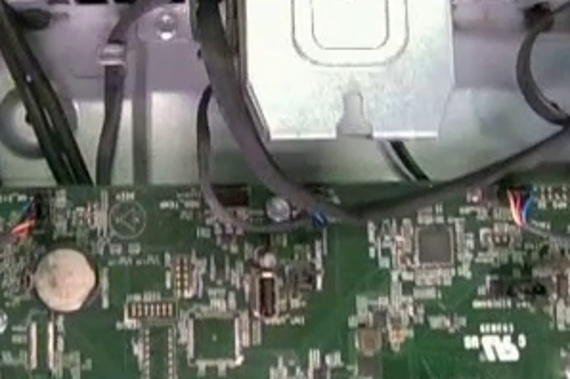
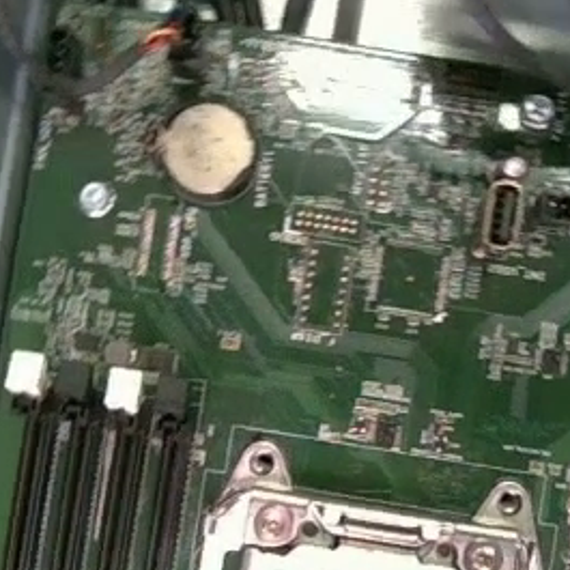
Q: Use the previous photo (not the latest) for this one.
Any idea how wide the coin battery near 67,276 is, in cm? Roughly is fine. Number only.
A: 2
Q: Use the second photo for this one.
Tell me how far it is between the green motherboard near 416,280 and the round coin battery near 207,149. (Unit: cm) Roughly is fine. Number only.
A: 5
